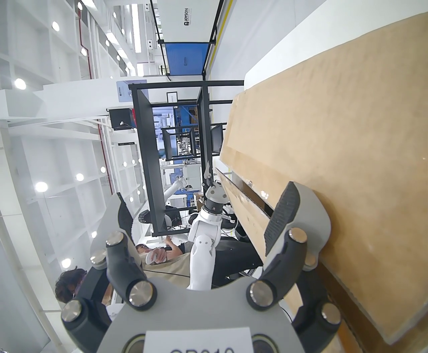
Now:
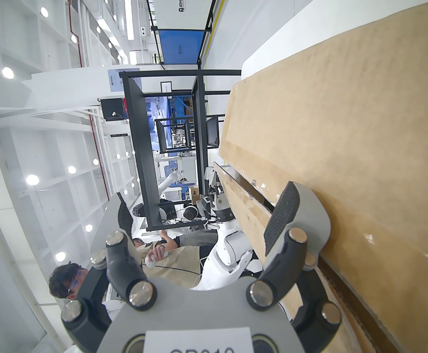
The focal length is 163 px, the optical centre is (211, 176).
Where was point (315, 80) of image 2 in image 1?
[302, 94]
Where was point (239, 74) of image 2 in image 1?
[242, 84]
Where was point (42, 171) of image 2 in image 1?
[51, 178]
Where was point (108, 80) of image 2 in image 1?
[116, 91]
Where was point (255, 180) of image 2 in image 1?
[252, 181]
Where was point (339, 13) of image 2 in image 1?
[333, 28]
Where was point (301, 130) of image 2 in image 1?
[292, 137]
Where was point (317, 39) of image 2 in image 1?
[313, 52]
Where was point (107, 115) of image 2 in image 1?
[115, 124]
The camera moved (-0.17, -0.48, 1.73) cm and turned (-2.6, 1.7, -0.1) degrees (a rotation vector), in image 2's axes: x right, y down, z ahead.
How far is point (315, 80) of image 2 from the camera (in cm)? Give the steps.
Same point in image 1: (302, 94)
Lens distortion: too large to triangulate
Depth: about 9.9 cm
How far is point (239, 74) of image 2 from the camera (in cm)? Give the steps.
Same point in image 1: (242, 84)
Lens distortion: too large to triangulate
Depth: about 77.4 cm
